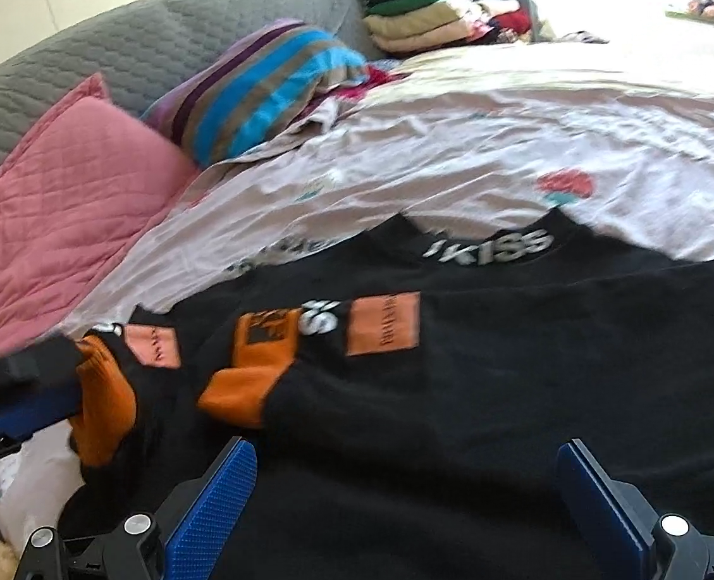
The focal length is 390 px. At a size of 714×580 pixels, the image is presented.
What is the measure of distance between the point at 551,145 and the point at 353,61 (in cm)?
75.3

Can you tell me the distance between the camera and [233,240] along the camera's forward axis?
0.447 m

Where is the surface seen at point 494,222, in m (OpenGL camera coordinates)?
(0.113, 0.058, -0.308)

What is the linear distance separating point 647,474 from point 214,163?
2.659 ft

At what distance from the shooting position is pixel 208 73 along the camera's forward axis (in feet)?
2.540

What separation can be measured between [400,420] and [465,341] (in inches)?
2.53

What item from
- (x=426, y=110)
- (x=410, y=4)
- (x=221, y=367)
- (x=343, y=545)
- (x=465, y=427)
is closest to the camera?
(x=343, y=545)

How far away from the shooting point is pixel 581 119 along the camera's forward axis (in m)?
0.436

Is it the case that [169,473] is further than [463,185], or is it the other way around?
[463,185]

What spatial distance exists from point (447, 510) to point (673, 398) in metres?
0.124

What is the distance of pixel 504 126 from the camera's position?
46.7 cm

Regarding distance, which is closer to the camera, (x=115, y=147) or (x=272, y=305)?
(x=272, y=305)

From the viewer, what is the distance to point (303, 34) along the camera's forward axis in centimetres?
85.5

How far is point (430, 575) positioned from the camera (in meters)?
0.116

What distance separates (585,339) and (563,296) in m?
0.035

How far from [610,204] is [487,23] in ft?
5.770

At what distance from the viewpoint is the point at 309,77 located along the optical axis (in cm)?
79.2

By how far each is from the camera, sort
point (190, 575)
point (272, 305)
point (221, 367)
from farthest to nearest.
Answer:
point (272, 305) → point (221, 367) → point (190, 575)

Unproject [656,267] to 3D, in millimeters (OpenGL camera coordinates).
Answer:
(196, 22, -202)

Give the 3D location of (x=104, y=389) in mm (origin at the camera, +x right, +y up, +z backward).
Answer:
(-128, -44, -159)

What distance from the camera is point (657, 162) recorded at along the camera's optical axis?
0.313m

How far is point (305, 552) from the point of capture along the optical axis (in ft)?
0.445

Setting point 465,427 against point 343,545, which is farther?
point 465,427
